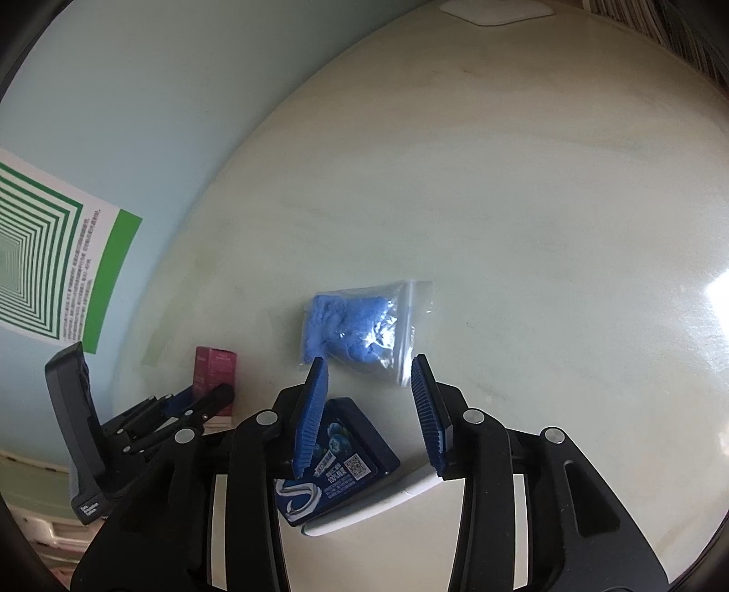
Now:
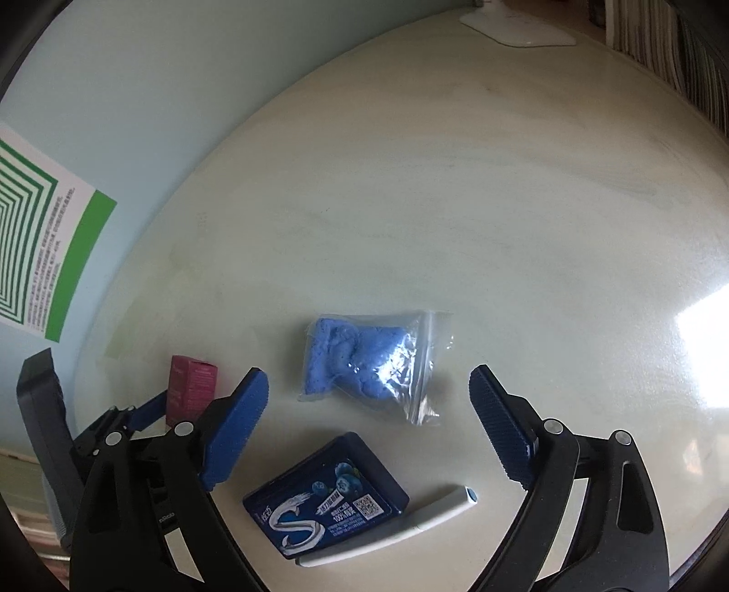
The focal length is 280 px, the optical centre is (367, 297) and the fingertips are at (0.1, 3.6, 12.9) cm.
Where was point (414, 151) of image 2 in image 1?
[400, 140]
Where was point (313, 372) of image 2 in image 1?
[309, 342]
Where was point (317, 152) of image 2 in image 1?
[316, 153]
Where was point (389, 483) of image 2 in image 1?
[379, 445]
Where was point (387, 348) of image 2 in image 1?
[369, 316]
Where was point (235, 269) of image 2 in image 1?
[251, 264]
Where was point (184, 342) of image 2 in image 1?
[209, 335]
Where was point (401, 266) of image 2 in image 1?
[386, 243]
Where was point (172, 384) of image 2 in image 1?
[197, 371]
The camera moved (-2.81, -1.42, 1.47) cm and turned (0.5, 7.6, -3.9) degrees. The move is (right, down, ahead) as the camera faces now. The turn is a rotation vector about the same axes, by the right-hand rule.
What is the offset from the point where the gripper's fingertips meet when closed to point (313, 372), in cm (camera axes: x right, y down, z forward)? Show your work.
Same point in image 1: (309, 342)
Lens distortion: small
With the camera's turn undone = (309, 342) rotated by (-0.5, -7.6, 3.9) degrees = (266, 341)
Shift in x = 266 − 313 = -47 px
Pixels from centre = 266 − 367 = -101 px
Depth = (focal length × move right − pixels from centre × move ahead) / shift = (280 × (-2.81) − (-101) × 1.47) / (-47) = (-786.8 − (-148.47)) / (-47) = -638.33 / (-47) = 13.6 cm
Right of the camera ≈ -2.7 cm
Down from the camera ≈ 3.8 cm
From the fingertips = (right, down, depth) − fingertips = (-2.7, 3.8, 13.6) − (0.1, 3.6, 12.9) = (-2.8, 0.2, 0.7) cm
Would the fingertips close on that exact spot? maybe
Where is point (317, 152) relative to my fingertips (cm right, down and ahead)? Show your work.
Same point in image 1: (316, 153)
Lens distortion: noticeable, but triangulation still works here
With the camera's turn undone = (316, 153) rotated by (-0.5, -7.6, 3.9) degrees = (287, 147)
Shift in x = 287 − 317 = -30 px
Pixels from centre = 287 − 367 = -80 px
Depth = (focal length × move right − pixels from centre × move ahead) / shift = (280 × (-2.81) − (-80) × 1.47) / (-30) = (-786.8 − (-117.6)) / (-30) = -669.2 / (-30) = 22.3 cm
Right of the camera ≈ -4.5 cm
Down from the camera ≈ -12.9 cm
From the fingertips = (right, down, depth) − fingertips = (-4.5, -12.9, 22.3) − (0.1, 3.6, 12.9) = (-4.6, -16.5, 9.4) cm
Would the fingertips close on that exact spot? no
